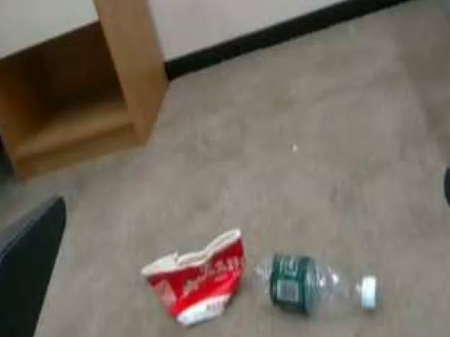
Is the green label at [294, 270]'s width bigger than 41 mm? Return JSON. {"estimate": true}
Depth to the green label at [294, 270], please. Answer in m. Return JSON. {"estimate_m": 0.687}
